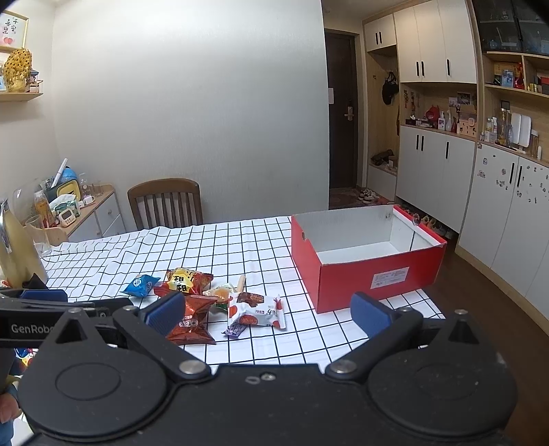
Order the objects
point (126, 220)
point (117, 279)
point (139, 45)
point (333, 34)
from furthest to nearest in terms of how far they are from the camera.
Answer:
point (333, 34)
point (126, 220)
point (139, 45)
point (117, 279)

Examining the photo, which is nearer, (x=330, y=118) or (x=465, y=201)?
(x=465, y=201)

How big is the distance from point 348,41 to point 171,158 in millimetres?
2775

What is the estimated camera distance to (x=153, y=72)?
3.420 ft

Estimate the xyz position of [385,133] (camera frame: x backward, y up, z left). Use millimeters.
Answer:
(-2840, 1284, -1487)

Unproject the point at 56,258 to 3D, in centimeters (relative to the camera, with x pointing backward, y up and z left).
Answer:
(-63.8, -8.2, 71.9)

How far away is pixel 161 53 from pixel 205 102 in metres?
0.392

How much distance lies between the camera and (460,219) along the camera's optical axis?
5.490 feet

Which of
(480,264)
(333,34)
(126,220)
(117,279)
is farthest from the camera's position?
(333,34)

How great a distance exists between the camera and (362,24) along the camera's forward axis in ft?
7.213

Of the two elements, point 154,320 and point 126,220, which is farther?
point 126,220

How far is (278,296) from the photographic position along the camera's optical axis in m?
0.461

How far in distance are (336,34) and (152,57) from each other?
2513 mm

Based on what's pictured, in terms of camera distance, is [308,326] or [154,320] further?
[308,326]

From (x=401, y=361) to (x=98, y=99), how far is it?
61.61 inches

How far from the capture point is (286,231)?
73.0 cm

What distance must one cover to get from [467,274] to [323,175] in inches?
54.24

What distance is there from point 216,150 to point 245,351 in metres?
1.161

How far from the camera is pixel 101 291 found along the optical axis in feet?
1.642

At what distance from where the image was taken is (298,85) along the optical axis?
1232 millimetres

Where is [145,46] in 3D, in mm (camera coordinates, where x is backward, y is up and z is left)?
(-961, 989, 651)

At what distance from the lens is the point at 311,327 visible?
1.343 ft

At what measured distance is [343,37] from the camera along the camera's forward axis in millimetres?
2398
